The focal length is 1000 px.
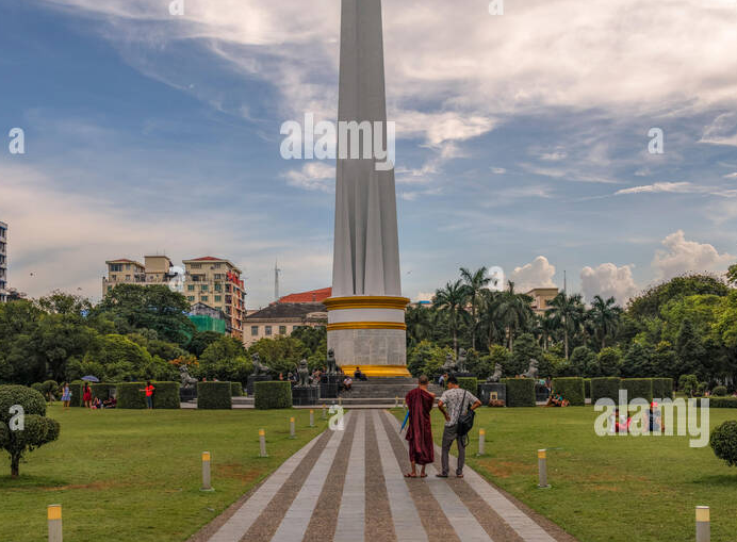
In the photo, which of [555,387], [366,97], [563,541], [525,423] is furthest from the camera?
[366,97]

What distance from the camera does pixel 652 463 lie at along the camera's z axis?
2546 centimetres

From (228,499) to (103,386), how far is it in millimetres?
42464

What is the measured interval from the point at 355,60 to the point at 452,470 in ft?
173

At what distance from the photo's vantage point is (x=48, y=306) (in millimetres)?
76291

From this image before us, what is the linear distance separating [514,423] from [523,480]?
2081 centimetres

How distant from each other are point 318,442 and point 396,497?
1445 centimetres

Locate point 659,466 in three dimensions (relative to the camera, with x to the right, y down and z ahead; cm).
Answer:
(697, 466, 2465)

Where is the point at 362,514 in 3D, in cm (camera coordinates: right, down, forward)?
(-11, 406, 1709)

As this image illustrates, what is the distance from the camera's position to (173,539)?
14759 millimetres

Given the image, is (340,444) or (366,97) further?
(366,97)

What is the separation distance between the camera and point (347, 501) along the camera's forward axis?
61.8 ft

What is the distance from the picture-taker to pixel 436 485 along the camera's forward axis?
21.5 m

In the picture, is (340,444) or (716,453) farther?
(340,444)

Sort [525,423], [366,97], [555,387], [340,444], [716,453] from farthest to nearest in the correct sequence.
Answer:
[366,97] > [555,387] > [525,423] > [340,444] > [716,453]

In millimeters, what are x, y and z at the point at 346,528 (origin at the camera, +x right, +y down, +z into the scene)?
(-343, 3914, 15609)

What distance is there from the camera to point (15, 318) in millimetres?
68132

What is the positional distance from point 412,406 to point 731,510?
7557mm

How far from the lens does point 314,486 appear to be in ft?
70.0

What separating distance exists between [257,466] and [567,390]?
38.7m

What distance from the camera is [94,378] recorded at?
6229 centimetres

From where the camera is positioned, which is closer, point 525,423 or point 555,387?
point 525,423

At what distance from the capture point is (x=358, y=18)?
72938 mm
